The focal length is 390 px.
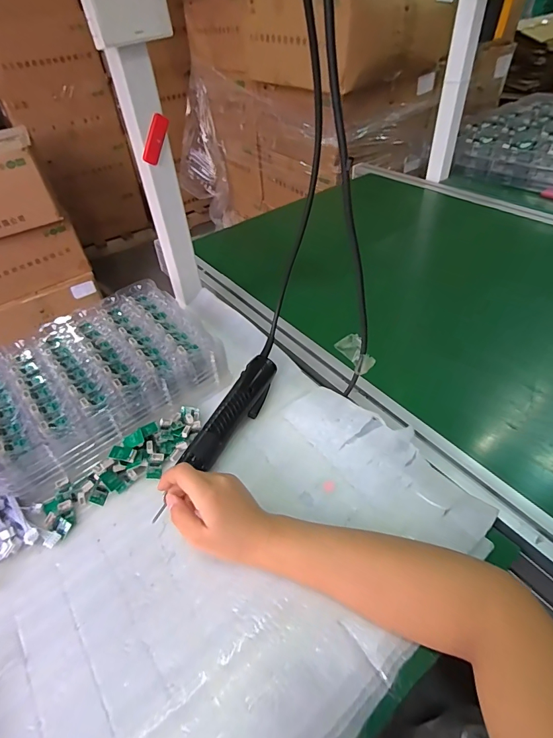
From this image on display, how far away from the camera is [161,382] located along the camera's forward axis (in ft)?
1.54

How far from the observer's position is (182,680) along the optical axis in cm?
31.0

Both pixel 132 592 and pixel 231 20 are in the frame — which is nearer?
pixel 132 592

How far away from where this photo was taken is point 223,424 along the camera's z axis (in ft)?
1.48

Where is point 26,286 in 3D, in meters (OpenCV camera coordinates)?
(-1.194, -0.389, 1.811)

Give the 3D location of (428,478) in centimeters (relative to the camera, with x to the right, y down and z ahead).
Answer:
(15.9, 11.5, 41.5)

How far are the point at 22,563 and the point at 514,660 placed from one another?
1.378 feet

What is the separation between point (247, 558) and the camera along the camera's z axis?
1.101 ft

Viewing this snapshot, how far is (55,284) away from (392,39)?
1727mm

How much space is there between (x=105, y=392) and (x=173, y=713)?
314 millimetres

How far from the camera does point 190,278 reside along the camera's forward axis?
25.60 inches

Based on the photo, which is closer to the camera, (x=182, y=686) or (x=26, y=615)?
(x=182, y=686)

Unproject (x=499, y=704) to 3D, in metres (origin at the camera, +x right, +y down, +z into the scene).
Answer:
(0.136, 0.205, 0.246)

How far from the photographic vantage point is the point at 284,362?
0.55m

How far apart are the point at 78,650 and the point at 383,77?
1.84 metres

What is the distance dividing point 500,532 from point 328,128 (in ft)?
5.33

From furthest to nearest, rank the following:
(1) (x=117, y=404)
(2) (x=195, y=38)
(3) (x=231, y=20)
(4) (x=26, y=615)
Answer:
(2) (x=195, y=38) → (3) (x=231, y=20) → (1) (x=117, y=404) → (4) (x=26, y=615)

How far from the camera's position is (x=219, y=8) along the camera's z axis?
1.73 metres

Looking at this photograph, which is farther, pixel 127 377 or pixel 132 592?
pixel 127 377

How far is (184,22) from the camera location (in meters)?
1.99

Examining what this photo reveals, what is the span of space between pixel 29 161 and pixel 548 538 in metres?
1.92

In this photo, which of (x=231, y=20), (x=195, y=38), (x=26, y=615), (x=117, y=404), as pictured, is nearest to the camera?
(x=26, y=615)

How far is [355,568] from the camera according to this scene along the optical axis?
32.7 cm
